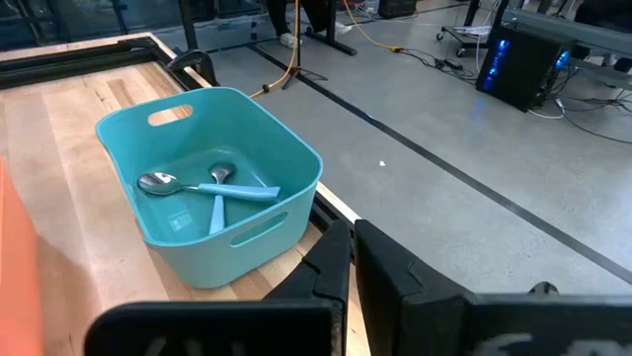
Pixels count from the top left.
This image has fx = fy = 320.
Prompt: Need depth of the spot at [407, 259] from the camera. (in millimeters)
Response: 74mm

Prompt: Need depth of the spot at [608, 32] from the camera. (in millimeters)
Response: 2071mm

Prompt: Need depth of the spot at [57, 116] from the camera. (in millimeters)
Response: 452mm

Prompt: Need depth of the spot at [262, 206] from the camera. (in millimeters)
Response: 328mm

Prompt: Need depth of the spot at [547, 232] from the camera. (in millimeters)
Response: 1447mm

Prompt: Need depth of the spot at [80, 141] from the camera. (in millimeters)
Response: 408mm

